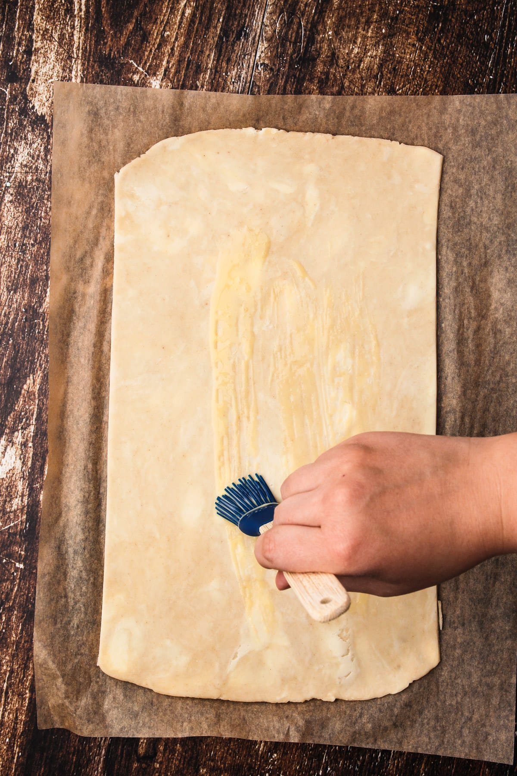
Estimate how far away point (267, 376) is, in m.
0.642
